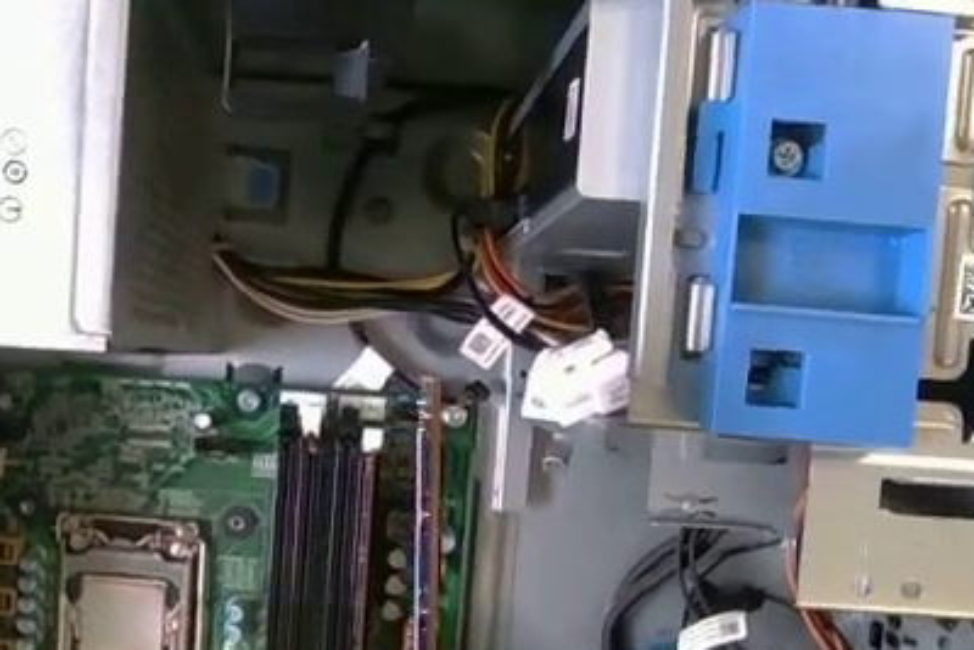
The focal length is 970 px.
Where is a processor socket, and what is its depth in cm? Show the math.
Position in the image: (130, 626)
Opposite edges: (59, 608), (203, 608)
Size in pixels = 203 − 59 = 144 px
Physical size ≈ 5.1 cm
Distance = focal length × physical size ÷ size in pixels = 970 × 5.1 ÷ 144 = 34.4 cm
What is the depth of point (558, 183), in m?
0.213
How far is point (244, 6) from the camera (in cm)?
19.0
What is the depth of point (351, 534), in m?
0.332
